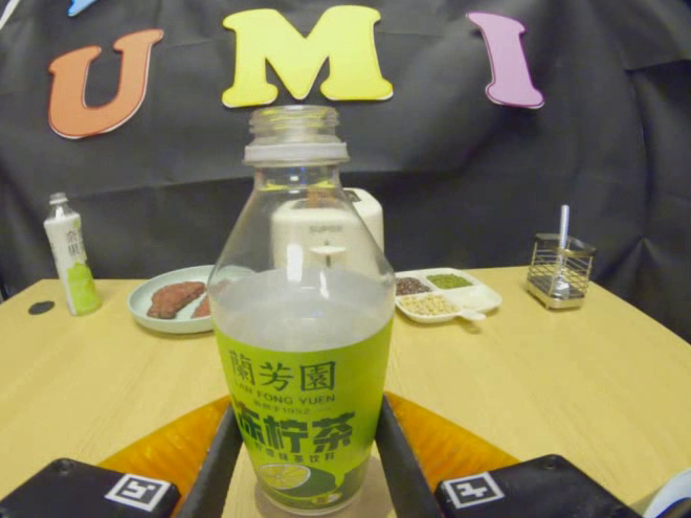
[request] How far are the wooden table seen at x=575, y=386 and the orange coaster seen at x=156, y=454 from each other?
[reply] 34.0 centimeters.
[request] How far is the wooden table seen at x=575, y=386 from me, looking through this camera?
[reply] 24.6 centimeters.
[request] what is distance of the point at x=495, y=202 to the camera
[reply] 64.2 centimeters.
